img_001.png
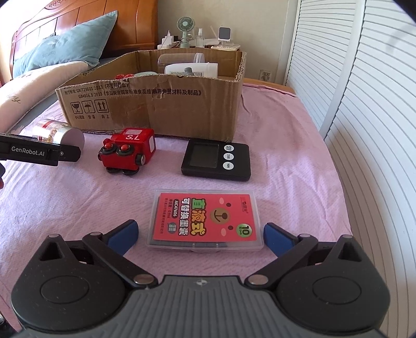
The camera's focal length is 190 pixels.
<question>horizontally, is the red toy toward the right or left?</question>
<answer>left</answer>
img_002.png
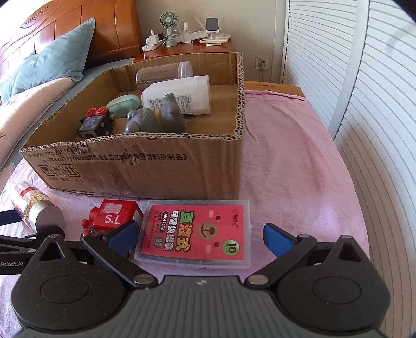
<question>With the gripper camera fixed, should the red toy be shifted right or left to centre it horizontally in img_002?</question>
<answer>right</answer>
